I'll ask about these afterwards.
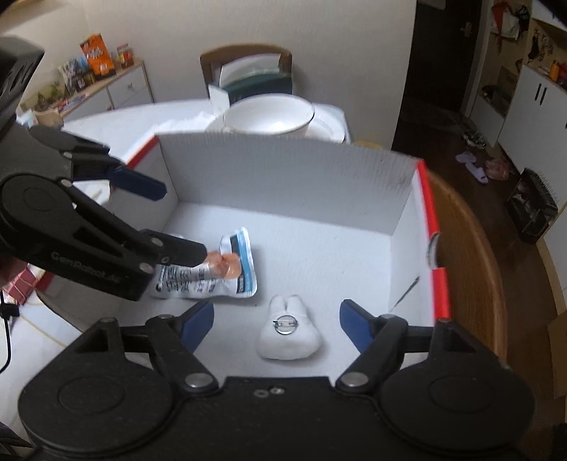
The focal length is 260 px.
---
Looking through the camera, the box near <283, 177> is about 26.9 cm away.
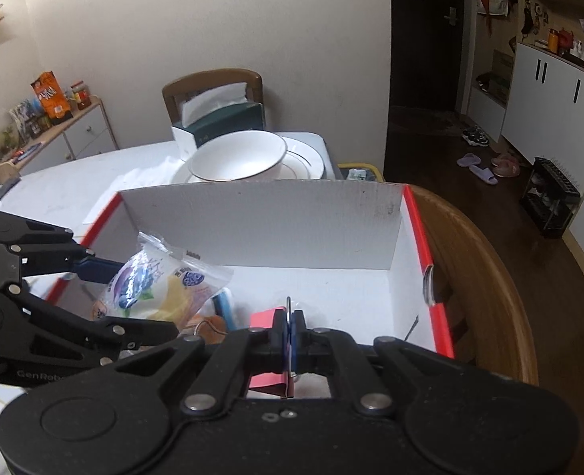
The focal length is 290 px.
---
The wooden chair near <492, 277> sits 25.0 cm from the camera.
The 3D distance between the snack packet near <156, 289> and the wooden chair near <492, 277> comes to 30.1 cm.
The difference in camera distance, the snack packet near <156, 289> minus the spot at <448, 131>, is -203.2 cm.
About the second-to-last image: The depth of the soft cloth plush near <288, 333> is 20.1 cm.
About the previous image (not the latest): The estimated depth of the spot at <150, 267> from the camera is 11.4 cm.
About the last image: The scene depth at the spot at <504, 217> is 144.9 cm.
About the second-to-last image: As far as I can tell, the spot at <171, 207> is 32.1 cm from the camera.
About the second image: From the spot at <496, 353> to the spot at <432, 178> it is 175.8 cm.
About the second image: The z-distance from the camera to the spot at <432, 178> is 174.9 cm.
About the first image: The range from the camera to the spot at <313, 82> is 105.0 cm.
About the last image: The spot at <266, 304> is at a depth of 28.7 cm.
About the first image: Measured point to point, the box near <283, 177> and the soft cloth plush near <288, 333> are 15.5 cm apart.
